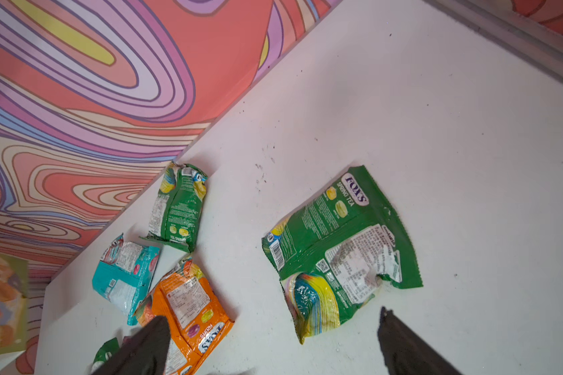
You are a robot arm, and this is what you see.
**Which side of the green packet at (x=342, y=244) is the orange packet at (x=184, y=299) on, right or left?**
left

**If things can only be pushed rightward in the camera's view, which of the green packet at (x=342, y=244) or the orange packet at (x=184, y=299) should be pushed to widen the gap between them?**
the green packet

